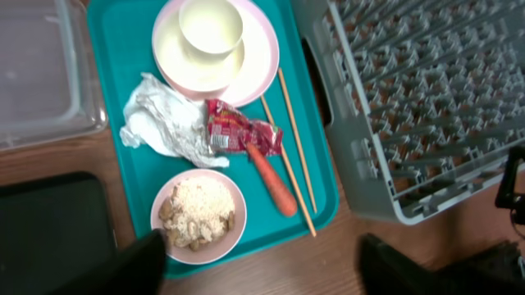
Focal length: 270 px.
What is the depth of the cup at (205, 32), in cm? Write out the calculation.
True span: about 7.1 cm
Endpoints: (182, 32), (242, 32)
Span in pixels = 242 - 182 = 60 px
Depth = focal length * true span / span in pixels = 270 * 7.1 / 60 = 31.9 cm
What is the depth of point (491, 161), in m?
0.470
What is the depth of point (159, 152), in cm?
35.9
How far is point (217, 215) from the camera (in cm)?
37.0
